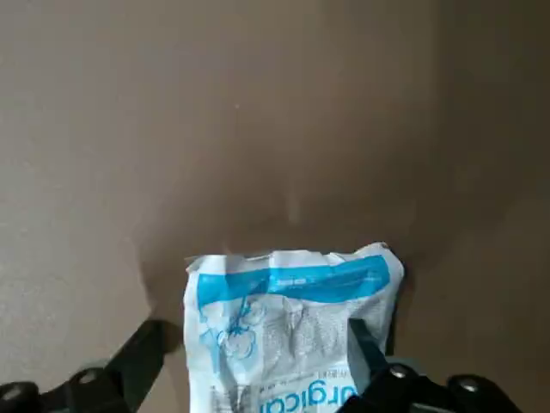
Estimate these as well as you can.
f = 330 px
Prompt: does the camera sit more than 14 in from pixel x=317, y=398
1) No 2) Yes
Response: 1) No

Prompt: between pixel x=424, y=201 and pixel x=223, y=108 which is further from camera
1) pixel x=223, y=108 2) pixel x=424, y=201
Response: 2) pixel x=424, y=201

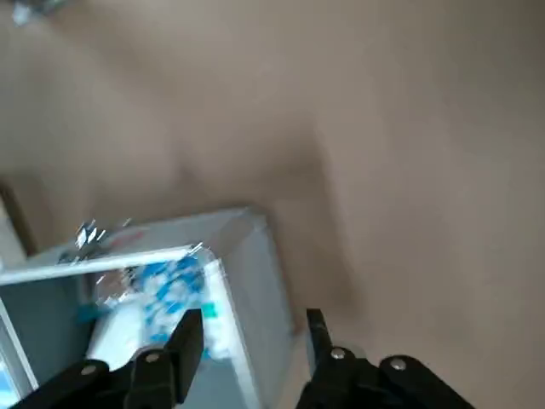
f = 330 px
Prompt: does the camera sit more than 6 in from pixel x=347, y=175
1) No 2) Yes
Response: 2) Yes

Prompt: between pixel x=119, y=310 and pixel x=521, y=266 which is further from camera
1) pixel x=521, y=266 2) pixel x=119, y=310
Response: 2) pixel x=119, y=310

